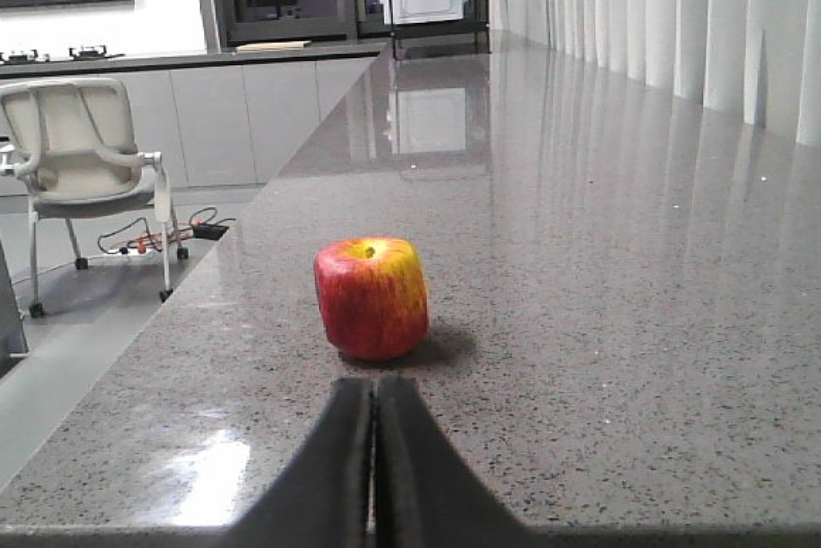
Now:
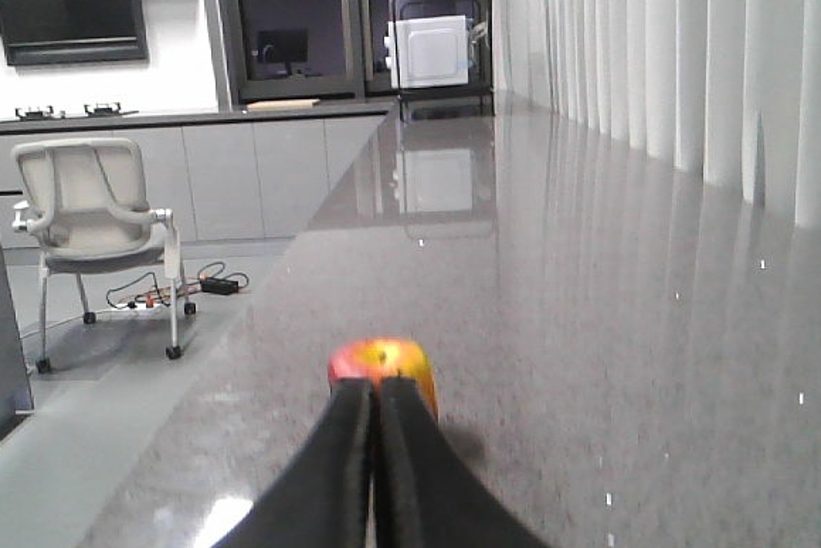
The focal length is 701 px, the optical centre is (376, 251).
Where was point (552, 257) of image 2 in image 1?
[547, 175]
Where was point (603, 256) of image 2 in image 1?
[600, 173]
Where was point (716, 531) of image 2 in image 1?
[716, 413]
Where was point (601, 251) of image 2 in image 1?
[598, 170]
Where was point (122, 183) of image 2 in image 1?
[109, 125]
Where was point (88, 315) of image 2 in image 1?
[80, 261]
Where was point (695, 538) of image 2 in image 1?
[694, 420]
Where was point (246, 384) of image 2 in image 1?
[230, 292]
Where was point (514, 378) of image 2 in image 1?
[507, 282]
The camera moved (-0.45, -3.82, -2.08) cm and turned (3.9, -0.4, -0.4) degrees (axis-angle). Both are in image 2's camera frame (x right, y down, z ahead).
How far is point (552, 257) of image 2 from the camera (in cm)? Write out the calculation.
Same point in image 1: (547, 175)
Lens distortion: small
Corrected for the turn = (547, 175) rotated by (-3.9, 0.4, 0.4) degrees = (552, 224)
Disparity in y = 224 - 257 = -33 px
Pixels from centre = 224 - 251 = -27 px
Depth = (focal length * move down - pixels from centre * move ahead) / disparity = (701 * (-3.82) - (-27) * (-2.08)) / (-33) = (-2677.82 - 56.16) / (-33) = -2733.98 / (-33) = 82.8 cm
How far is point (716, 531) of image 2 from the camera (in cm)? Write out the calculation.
Same point in image 1: (716, 413)
Lens distortion: small
Corrected for the turn = (716, 413) rotated by (-3.9, 0.4, 0.4) degrees = (727, 467)
Disparity in y = 467 - 531 = -64 px
Pixels from centre = 467 - 251 = 216 px
Depth = (focal length * move down - pixels from centre * move ahead) / disparity = (701 * (-3.82) - 216 * (-2.08)) / (-64) = (-2677.82 - (-449.28)) / (-64) = -2228.54 / (-64) = 34.8 cm
